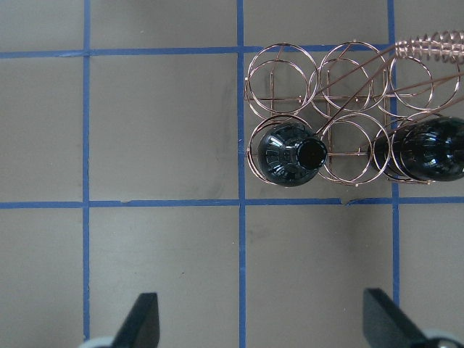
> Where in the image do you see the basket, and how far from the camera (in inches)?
(x=326, y=101), 20.5 inches
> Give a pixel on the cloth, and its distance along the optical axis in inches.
Not visible.
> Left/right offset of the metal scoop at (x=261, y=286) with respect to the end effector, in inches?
No metal scoop in this image.
